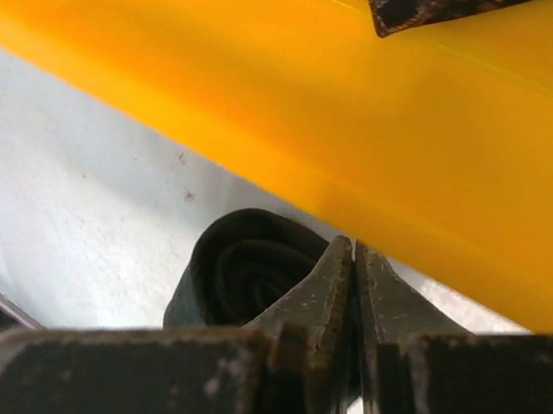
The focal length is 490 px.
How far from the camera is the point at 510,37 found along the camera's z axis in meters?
0.10

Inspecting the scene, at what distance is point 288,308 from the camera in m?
0.09

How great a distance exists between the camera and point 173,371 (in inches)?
1.35

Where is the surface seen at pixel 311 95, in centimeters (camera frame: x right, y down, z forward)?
(0.7, -2.2, 9.6)

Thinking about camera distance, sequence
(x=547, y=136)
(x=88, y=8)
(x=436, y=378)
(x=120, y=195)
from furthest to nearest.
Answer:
(x=120, y=195)
(x=88, y=8)
(x=547, y=136)
(x=436, y=378)

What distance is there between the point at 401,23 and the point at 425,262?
0.208ft

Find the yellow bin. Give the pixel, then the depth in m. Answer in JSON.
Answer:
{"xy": [550, 162], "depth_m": 0.086}

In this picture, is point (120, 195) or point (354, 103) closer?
point (354, 103)

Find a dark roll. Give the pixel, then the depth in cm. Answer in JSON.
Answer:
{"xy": [238, 262], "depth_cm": 18.7}

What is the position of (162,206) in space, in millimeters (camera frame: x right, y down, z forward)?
(-51, -1, 235)

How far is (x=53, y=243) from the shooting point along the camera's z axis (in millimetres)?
331

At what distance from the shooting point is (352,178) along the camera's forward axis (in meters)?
0.08

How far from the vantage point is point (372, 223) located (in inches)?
3.13

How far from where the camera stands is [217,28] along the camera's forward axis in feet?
0.36

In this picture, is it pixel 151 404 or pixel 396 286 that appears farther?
pixel 396 286

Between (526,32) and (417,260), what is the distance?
6.4cm

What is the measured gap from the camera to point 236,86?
0.315 ft

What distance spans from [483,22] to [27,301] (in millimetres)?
417
